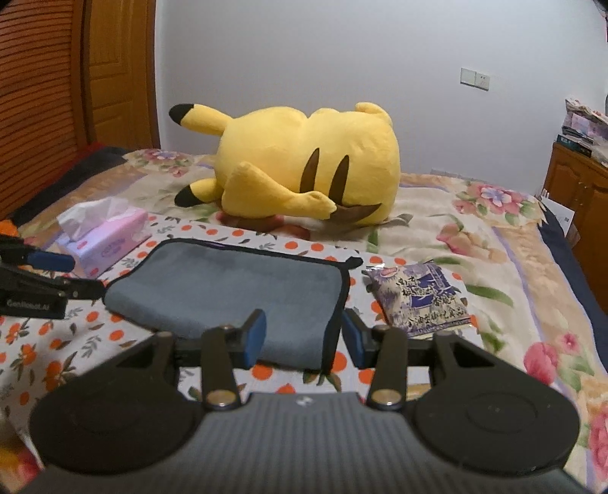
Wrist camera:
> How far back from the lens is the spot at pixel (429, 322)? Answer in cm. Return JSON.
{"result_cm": 30.3}
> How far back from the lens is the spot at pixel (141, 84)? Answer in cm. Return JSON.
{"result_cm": 136.4}
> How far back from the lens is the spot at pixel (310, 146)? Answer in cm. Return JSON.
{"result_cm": 49.5}
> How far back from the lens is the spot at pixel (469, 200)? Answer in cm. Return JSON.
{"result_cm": 67.8}
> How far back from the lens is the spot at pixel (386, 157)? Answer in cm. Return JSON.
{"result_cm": 45.9}
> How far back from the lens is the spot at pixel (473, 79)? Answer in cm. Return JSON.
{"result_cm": 108.6}
